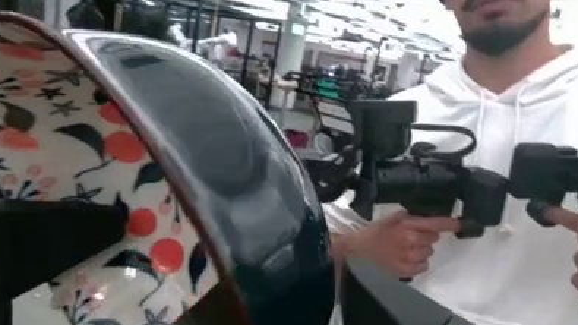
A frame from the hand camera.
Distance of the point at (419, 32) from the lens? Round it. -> Maybe 189 in.
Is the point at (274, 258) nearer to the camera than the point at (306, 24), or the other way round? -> That's the point at (274, 258).
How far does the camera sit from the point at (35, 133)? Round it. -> Looks like 6 in.
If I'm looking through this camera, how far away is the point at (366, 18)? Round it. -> 191 in from the camera.
